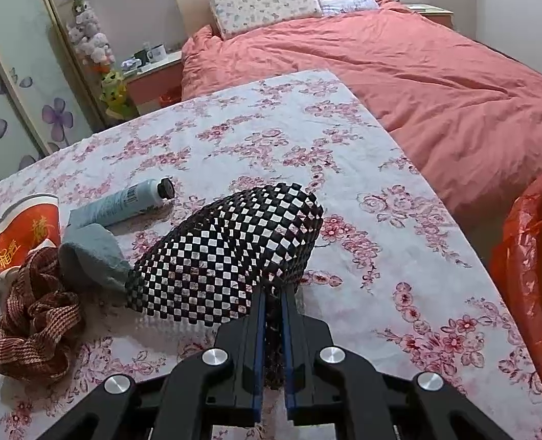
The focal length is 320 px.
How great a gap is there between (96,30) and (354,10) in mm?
1693

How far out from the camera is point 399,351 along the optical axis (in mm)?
130

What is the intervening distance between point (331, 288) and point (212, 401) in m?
0.11

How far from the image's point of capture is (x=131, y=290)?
154 mm

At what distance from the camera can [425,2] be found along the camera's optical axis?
1.93m

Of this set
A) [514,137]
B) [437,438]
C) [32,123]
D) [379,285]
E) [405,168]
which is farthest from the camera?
[32,123]

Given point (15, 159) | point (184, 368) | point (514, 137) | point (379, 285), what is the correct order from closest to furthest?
1. point (184, 368)
2. point (379, 285)
3. point (514, 137)
4. point (15, 159)

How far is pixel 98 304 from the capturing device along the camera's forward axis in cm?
18.2

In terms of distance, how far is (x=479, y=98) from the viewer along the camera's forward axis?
2.400ft

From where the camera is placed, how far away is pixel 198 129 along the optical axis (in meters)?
0.32

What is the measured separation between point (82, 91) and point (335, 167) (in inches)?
91.71

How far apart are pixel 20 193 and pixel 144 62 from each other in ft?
6.08

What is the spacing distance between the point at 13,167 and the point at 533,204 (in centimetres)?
173.0

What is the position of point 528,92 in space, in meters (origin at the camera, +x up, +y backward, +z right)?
(0.422, -0.721, 0.858)

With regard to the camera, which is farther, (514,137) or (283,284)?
(514,137)

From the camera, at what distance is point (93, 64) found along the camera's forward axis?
5.574 ft

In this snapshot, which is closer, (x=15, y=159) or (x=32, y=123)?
(x=15, y=159)

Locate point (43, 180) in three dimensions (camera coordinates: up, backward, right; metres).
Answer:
(0.052, -0.341, -0.305)

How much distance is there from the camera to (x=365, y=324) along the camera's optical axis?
144 millimetres

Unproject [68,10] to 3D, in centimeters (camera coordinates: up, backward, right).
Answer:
(140.4, -143.8, -136.9)

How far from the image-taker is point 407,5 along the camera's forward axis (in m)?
1.87

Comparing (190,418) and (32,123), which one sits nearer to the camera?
(190,418)
